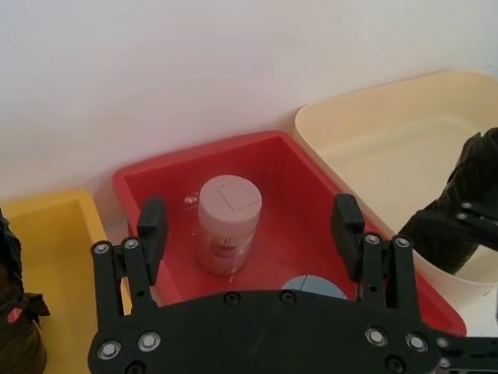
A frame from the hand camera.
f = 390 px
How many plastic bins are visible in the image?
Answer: Three bins.
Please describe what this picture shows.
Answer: The picture shows a black robotic gripper positioned above a red bin containing a lidded jar, with a yellow bin to the left and a cream-coloured bin to the right against a pale wall.
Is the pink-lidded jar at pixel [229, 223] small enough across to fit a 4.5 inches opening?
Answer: yes
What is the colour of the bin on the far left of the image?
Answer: The bin on the far left is yellow.
